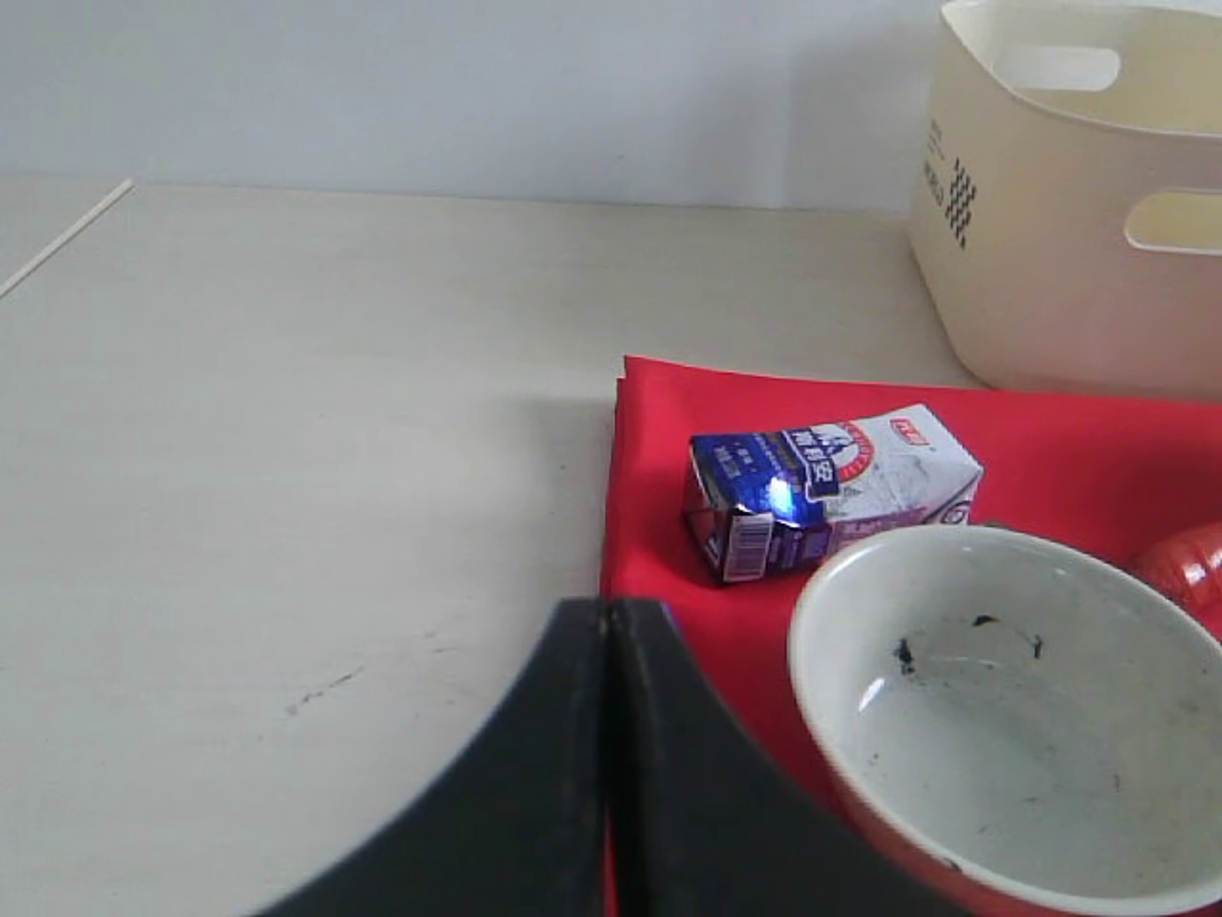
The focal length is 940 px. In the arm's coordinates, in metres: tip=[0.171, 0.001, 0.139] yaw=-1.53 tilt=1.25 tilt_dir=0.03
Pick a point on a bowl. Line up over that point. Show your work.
Bowl: at (1012, 709)
Going straight down, the gripper lands: below the image
Gap right in the image: about 0.134 m
Gap up in the image: about 0.108 m
Image right, in the arm's axes = (cos(yaw), sin(yaw)) = (cos(-1.53), sin(-1.53)) = (0.041, -0.999)
Image up, in the arm's axes = (-sin(yaw), cos(yaw)) = (0.999, 0.041)
Move = gap right * image right + gap up * image up = 0.134 * (0.041, -0.999) + 0.108 * (0.999, 0.041) = (0.113, -0.129) m
Goal = tip + move = (0.171, 0.001) + (0.113, -0.129) = (0.284, -0.128) m
Distance to move = sqrt(0.113^2 + (-0.129)^2) = 0.171 m
Lined up before the move (within 0.02 m)? 0.171 >= 0.02, so no
